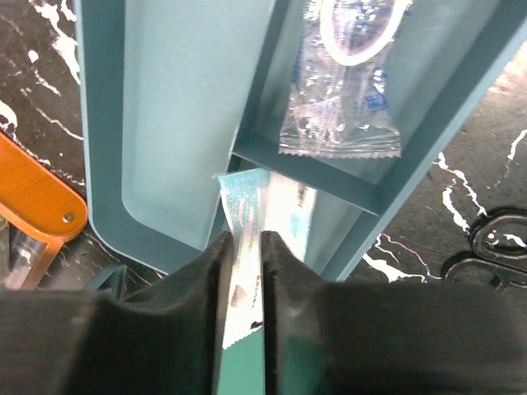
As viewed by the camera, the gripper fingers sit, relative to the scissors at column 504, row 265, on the left.
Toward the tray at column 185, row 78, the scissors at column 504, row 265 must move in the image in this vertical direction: up.
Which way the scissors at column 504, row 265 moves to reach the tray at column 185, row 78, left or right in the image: left.
